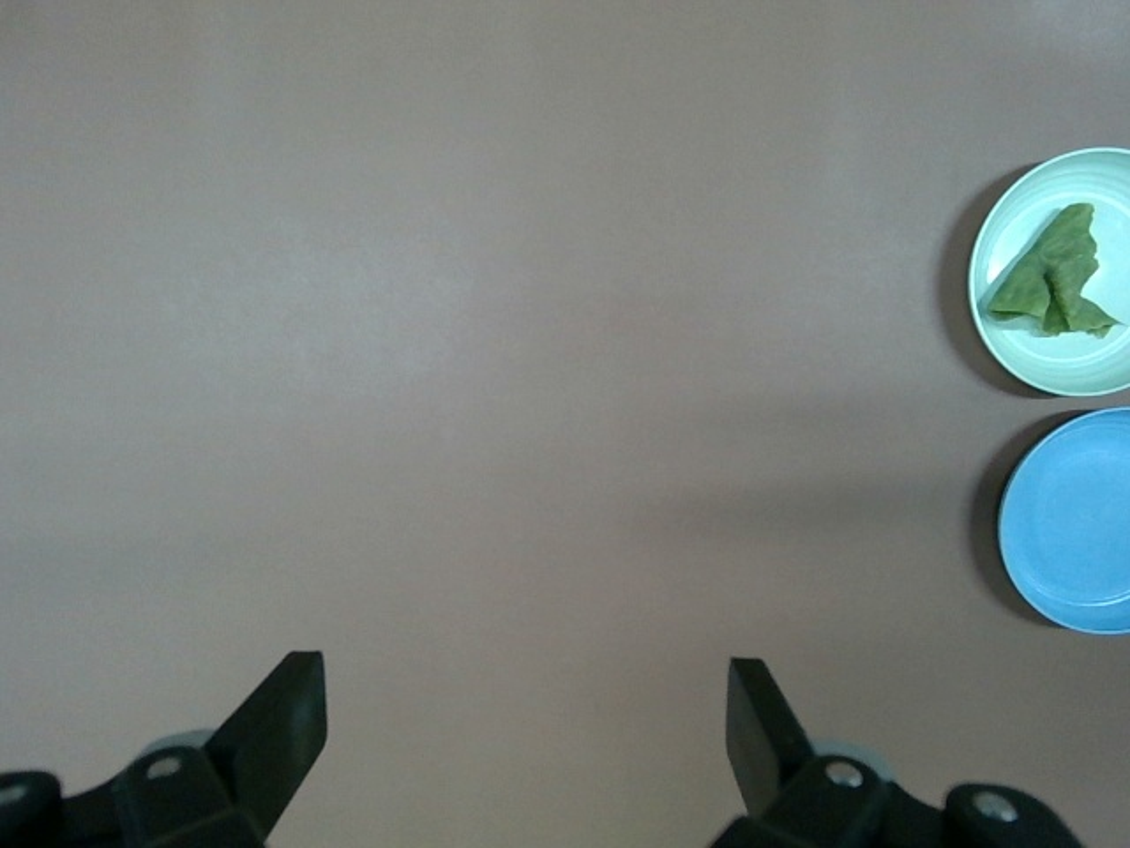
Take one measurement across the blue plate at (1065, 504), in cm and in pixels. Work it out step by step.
Physical size ≈ 17.4 cm
Edges: (1064, 424), (1064, 624)
Apparent size = 624 − 424 = 200 px
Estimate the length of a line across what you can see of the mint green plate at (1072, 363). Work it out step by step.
Physical size ≈ 18.7 cm
Edges: (1049, 161), (1049, 391)
Apparent size = 391 − 161 = 230 px
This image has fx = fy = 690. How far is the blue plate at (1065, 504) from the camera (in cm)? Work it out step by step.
Distance = focal length × physical size ÷ apparent size = 690 × 17.4 ÷ 200 = 60.0 cm
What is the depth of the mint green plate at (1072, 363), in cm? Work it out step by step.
Distance = focal length × physical size ÷ apparent size = 690 × 18.7 ÷ 230 = 56.1 cm
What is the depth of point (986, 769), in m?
0.621
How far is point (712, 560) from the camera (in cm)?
60.2
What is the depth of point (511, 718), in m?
0.615
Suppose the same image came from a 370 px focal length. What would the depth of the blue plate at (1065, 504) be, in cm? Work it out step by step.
Distance = focal length × physical size ÷ apparent size = 370 × 17.4 ÷ 200 = 32.2 cm
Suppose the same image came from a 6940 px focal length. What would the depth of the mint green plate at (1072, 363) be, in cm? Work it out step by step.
Distance = focal length × physical size ÷ apparent size = 6940 × 18.7 ÷ 230 = 564.3 cm
